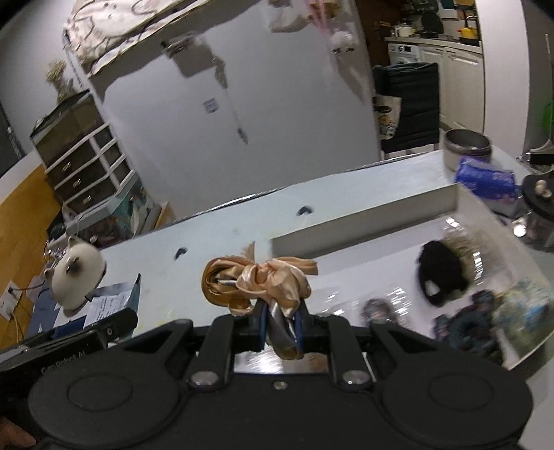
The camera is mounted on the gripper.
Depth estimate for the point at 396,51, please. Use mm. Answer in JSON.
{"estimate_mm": 2036}
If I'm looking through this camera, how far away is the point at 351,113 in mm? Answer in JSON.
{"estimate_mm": 1003}
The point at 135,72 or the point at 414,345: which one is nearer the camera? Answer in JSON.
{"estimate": "point at 414,345"}
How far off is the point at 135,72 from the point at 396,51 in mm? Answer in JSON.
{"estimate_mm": 2620}
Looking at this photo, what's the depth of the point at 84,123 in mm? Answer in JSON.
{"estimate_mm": 739}
